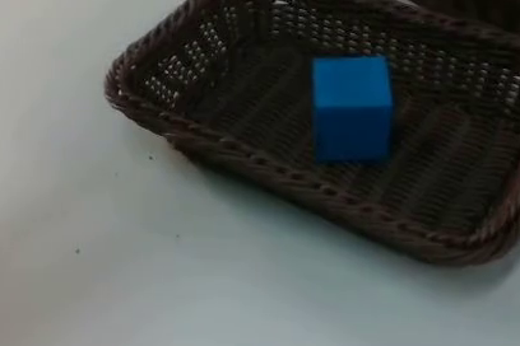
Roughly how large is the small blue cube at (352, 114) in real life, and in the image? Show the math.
Physical size: about 6.9 cm
Edges: (351, 57), (354, 160)
Apparent size = sqrt((354 - 351)^2 + (160 - 57)^2) = 103 px
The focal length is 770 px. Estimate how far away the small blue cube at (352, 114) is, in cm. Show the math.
Depth = focal length * physical size / apparent size = 770 * 6.9 / 103 = 51.6 cm
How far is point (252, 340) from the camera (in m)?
0.453
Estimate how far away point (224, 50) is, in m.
0.602
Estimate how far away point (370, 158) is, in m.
0.526
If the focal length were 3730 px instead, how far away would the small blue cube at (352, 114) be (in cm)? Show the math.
Depth = focal length * physical size / apparent size = 3730 * 6.9 / 103 = 249.9 cm
